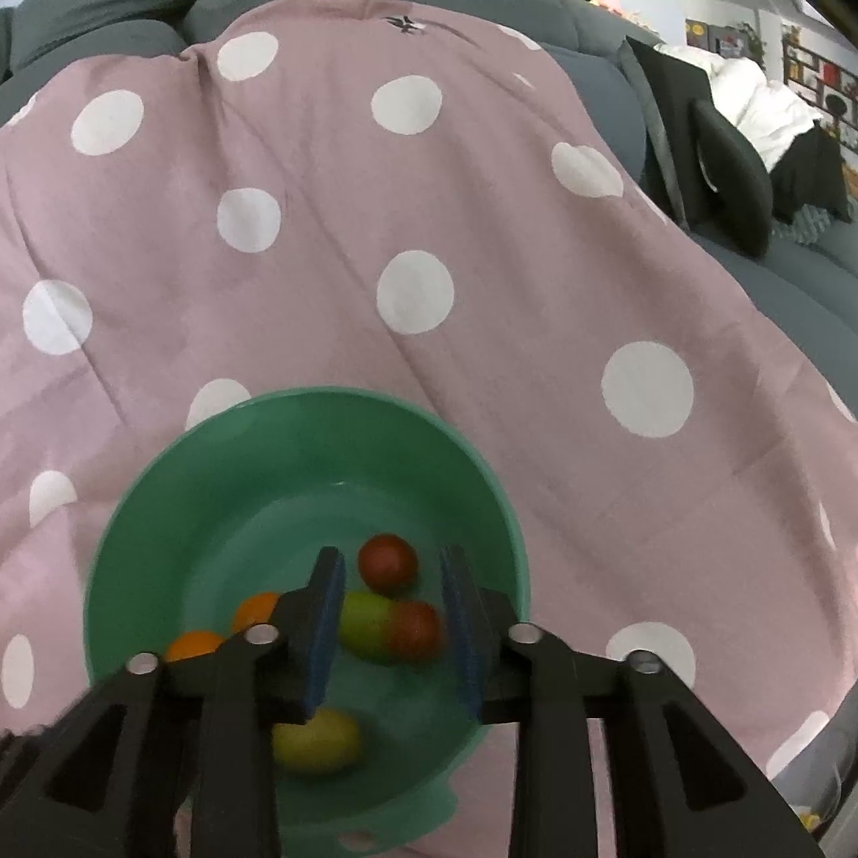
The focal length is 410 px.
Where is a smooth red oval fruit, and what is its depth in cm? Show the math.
Position in the image: (385, 558)
Opposite edges: (374, 536), (401, 591)
Span in pixels = √((401 − 374)² + (591 − 536)²) = 61 px
Real span ≈ 3.2 cm
Distance = focal length × real span ÷ span in pixels = 410 × 3.2 ÷ 61 = 21.5 cm
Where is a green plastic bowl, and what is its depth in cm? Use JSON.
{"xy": [235, 511], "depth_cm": 23.7}
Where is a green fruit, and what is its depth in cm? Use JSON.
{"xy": [367, 612], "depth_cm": 17.7}
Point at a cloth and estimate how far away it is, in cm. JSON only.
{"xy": [330, 195], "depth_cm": 30.1}
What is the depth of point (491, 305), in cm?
28.6
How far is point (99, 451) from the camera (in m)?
0.309
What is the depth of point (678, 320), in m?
0.225
